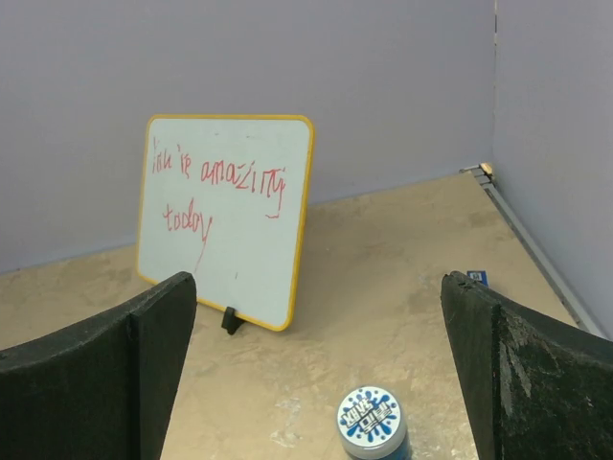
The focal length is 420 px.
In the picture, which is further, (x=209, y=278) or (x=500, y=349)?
(x=209, y=278)

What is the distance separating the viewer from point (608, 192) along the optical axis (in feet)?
1.385

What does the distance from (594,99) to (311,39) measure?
42.0 centimetres

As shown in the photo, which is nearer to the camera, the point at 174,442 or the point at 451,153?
the point at 174,442

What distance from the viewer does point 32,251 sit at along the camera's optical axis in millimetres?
911

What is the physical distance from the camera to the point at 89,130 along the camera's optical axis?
0.759 meters

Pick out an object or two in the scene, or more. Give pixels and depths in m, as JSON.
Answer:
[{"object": "blue-and-white lid", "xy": [371, 421], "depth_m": 0.369}, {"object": "yellow-framed whiteboard", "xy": [226, 215], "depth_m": 0.598}]

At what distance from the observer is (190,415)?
1.659 ft

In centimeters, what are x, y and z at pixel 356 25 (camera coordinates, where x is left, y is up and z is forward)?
(-8.0, 32.3, 65.7)

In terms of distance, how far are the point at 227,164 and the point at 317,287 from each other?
0.732 feet

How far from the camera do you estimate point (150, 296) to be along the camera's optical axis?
11.7cm

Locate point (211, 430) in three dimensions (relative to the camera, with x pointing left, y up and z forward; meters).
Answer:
(0.110, -0.233, 0.481)

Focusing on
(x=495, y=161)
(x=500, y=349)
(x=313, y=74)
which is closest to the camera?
(x=500, y=349)

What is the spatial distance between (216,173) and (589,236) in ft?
1.616

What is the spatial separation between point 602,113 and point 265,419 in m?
0.487

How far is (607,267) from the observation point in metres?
0.451

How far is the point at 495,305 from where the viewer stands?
10.4 centimetres

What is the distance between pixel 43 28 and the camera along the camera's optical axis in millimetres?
664
